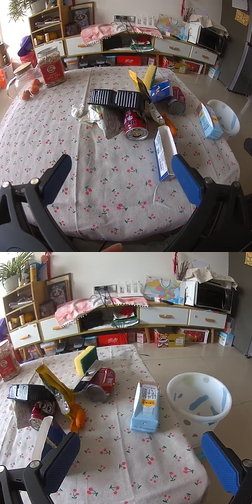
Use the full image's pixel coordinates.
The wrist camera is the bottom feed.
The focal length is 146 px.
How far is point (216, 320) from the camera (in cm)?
126.4
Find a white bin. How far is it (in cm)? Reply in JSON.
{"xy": [199, 400], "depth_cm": 49.2}
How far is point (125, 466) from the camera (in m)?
0.214
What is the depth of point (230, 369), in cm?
106.9
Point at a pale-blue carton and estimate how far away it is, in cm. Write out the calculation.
Pixel: (146, 409)
Edge pixels: (133, 405), (158, 408)
Size in pixels = √((158 − 133)² + (408 − 405)²) = 25 px
Actual size ≈ 4.7 cm
Depth = focal length × actual size ÷ size in pixels = 146 × 4.7 ÷ 25 = 27.4 cm
